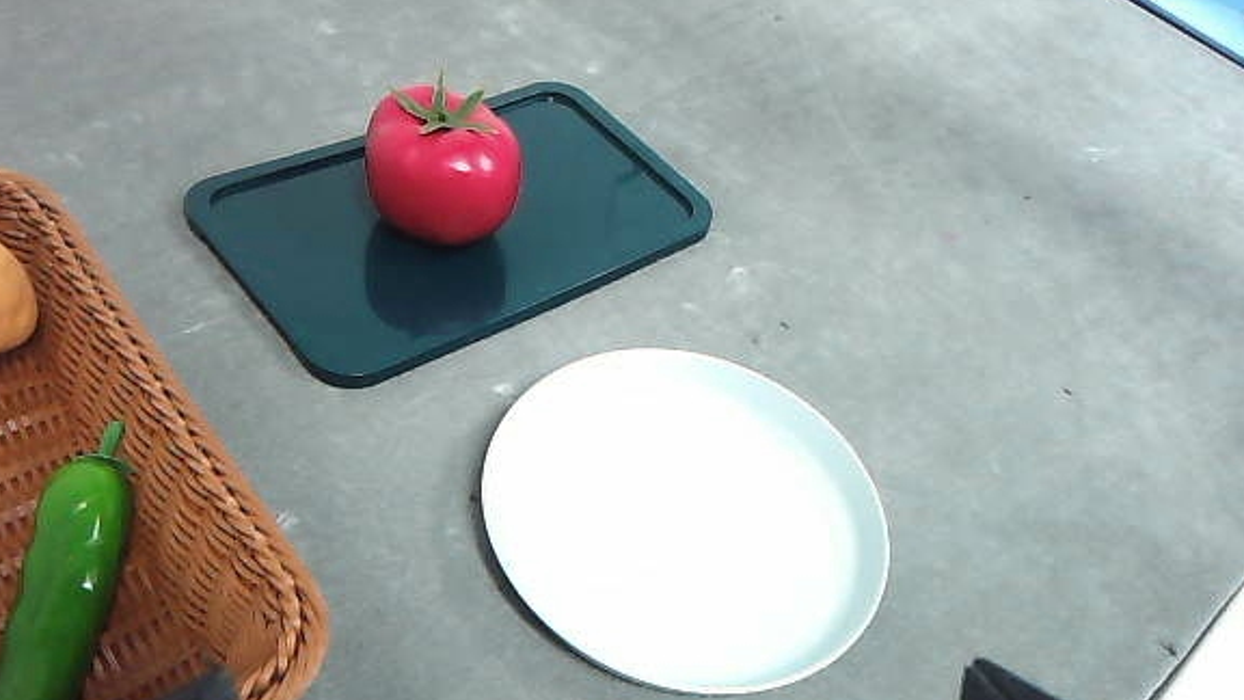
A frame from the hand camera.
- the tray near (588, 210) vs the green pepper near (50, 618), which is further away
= tray
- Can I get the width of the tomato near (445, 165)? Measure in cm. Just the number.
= 8.0
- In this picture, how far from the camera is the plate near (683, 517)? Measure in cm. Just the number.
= 45.5
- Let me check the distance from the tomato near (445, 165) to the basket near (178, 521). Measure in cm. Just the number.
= 22.8
